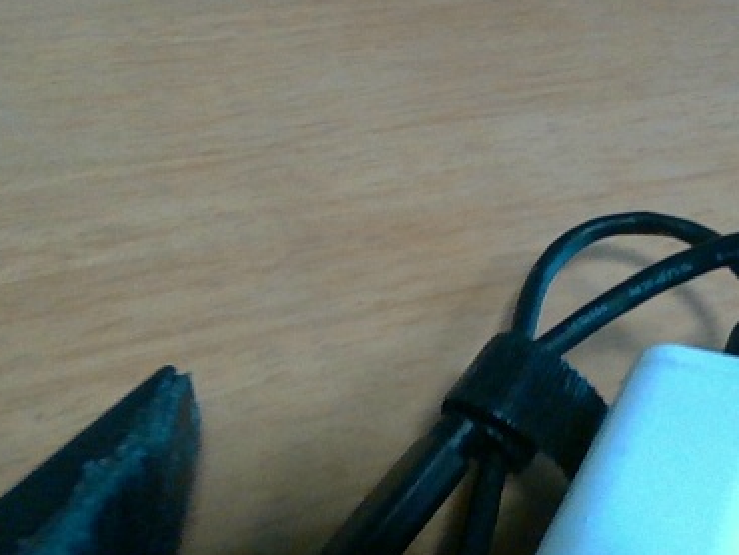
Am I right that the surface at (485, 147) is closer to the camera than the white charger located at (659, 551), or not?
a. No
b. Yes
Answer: a. No
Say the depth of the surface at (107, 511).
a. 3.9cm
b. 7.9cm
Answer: b. 7.9cm
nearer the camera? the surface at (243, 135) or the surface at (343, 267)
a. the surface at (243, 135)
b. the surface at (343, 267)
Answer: b. the surface at (343, 267)
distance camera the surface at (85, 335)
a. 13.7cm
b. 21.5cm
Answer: a. 13.7cm
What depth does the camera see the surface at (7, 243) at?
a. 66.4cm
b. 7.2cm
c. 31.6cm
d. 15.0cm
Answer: d. 15.0cm
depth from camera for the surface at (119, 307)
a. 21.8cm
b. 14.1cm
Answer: b. 14.1cm
